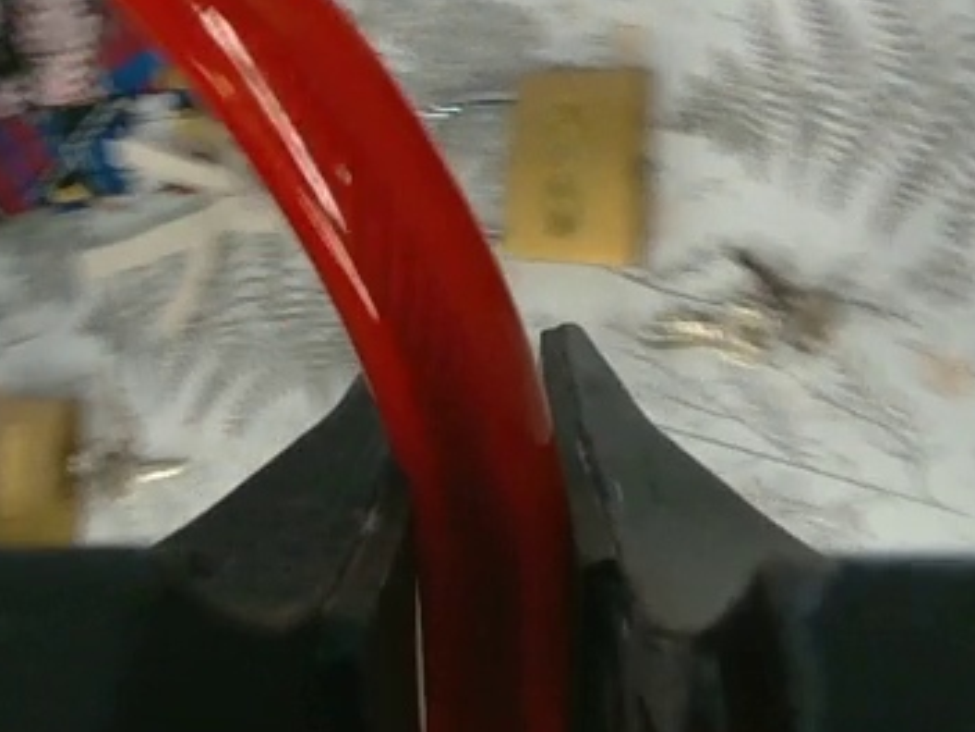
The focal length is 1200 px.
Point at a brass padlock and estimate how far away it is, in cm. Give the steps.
Location: (583, 109)
Edge pixels: (573, 261), (579, 70)
Size in the image = √((579 - 573)² + (261 - 70)²) = 191 px
Real size ≈ 6.5 cm
Distance from the camera = focal length × real size / size in the image = 1200 × 6.5 / 191 = 40.8 cm
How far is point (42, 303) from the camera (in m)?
0.547
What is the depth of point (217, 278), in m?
0.499
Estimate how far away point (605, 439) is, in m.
0.102
